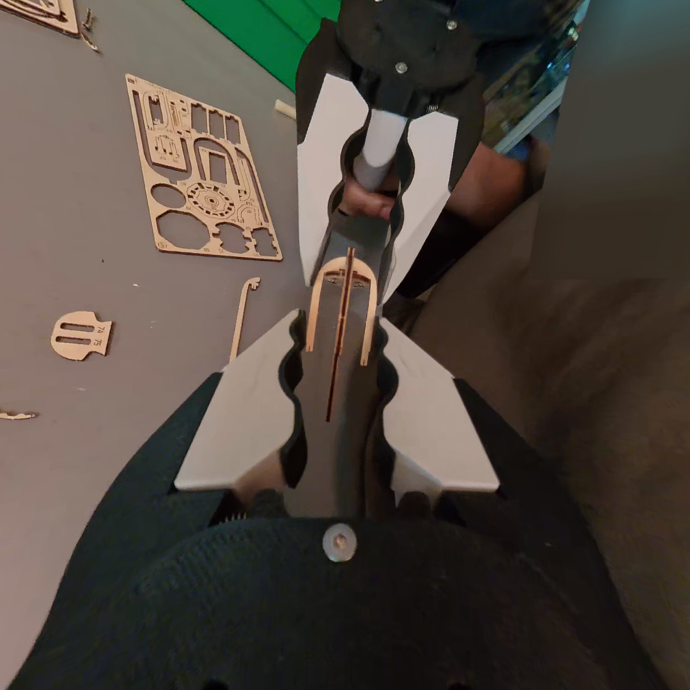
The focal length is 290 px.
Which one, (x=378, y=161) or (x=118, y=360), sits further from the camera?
(x=378, y=161)

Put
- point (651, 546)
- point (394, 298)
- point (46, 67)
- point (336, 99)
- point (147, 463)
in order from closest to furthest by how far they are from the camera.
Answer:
point (147, 463), point (651, 546), point (336, 99), point (46, 67), point (394, 298)

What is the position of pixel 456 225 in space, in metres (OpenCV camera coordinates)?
(0.129, -0.139, 0.337)

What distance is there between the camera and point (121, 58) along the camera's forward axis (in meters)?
0.235

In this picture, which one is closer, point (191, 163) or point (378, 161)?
point (378, 161)

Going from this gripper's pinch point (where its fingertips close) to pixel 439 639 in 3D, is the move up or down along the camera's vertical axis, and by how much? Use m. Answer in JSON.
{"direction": "down", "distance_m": 0.055}

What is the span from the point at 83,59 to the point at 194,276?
0.622 feet

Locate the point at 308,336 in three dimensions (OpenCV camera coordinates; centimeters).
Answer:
(-1.7, -0.4, 13.8)

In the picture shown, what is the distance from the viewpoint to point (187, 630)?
4.1 cm

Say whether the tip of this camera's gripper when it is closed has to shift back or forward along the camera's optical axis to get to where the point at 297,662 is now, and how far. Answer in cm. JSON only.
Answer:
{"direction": "back", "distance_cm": 11.4}

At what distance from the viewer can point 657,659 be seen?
0.099 m

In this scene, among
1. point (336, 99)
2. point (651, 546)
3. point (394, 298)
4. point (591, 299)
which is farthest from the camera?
point (394, 298)

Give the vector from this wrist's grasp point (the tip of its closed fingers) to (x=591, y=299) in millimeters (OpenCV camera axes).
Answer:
(141, -11, 13)

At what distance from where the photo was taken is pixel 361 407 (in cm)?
21.6

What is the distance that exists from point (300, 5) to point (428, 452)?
0.435m

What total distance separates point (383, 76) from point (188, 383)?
194mm

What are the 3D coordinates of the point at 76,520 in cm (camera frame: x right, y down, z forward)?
(-11.7, 7.7, 12.6)

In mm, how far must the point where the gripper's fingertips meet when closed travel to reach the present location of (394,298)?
209

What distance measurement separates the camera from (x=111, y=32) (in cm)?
23.9

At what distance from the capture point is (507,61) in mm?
1061

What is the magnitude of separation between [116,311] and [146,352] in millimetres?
29

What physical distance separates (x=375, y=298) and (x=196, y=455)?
0.097 metres

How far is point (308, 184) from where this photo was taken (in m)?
0.132

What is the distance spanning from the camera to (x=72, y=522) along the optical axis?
4.95 inches

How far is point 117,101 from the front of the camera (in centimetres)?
21.8

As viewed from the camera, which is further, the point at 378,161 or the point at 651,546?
the point at 378,161

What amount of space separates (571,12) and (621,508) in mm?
1202
